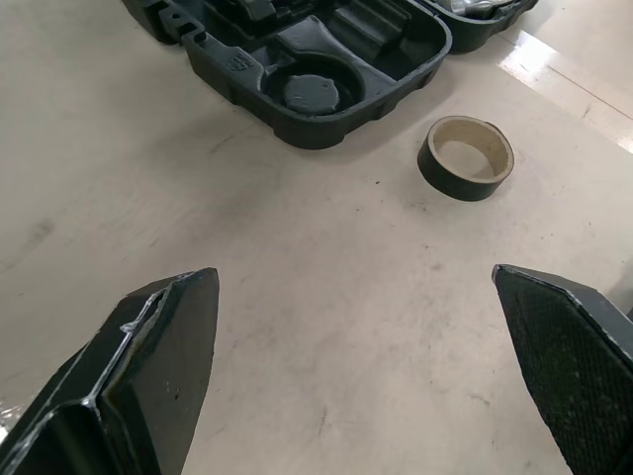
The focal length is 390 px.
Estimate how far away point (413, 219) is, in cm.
21.9
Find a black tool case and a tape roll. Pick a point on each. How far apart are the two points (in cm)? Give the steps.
Black tool case: at (319, 68), depth ≈ 24.4 cm
Tape roll: at (462, 185), depth ≈ 22.0 cm
Difference in the image plane ≈ 11.1 cm
Depth difference = 24.4 - 22.0 = 2.4 cm
Distance = √(difference in the image plane² + depth difference²) = √(11.1² + 2.4²) = 11.4 cm
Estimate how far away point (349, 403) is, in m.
0.17
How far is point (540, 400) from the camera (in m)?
0.08
